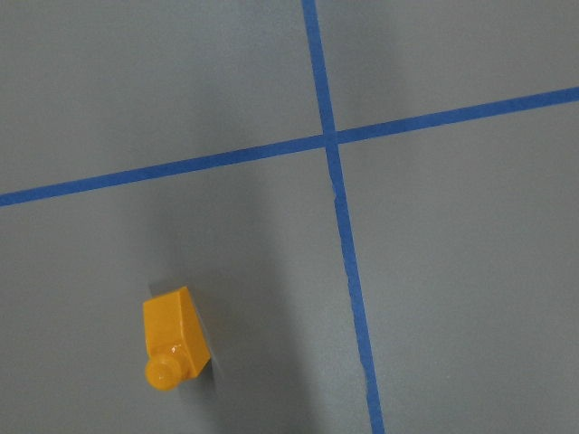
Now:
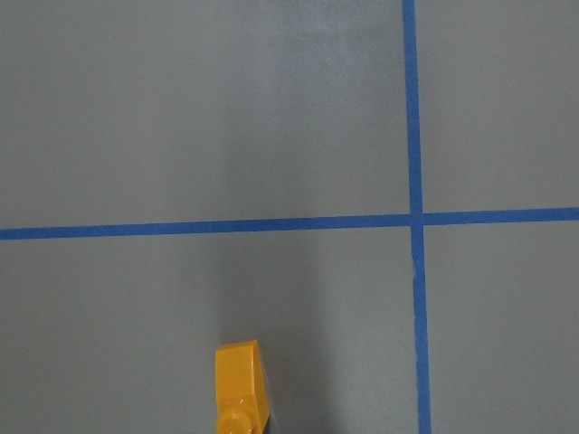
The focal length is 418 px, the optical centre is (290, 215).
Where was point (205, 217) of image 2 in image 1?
[115, 168]
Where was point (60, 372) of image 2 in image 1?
out of view
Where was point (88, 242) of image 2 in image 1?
out of view
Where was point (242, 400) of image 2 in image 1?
[174, 346]
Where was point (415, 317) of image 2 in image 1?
[342, 240]
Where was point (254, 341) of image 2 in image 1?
[184, 287]
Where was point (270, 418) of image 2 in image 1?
[210, 361]
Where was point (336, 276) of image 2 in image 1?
[258, 209]
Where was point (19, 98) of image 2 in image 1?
out of view
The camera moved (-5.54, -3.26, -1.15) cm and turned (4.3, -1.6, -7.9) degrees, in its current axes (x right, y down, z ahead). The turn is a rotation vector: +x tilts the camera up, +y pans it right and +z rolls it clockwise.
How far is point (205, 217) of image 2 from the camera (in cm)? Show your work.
In image 1: (115, 168)
Lens distortion: small
Without the rotation = (115, 168) rotated by (-4.3, 1.6, 7.9) degrees = (136, 177)
Disparity in x = 136 − 205 = -69 px
Pixels from centre = 136 − 290 = -154 px
Depth = (focal length × move right − pixels from centre × move ahead) / disparity = (418 × (-5.54) − (-154) × (-1.15)) / (-69) = (-2315.72 − 177.1) / (-69) = -2492.82 / (-69) = 36.1 cm
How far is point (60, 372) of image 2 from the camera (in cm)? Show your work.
In image 1: out of view, so can't triangulate
Depth by eye ≈ 36.8 cm
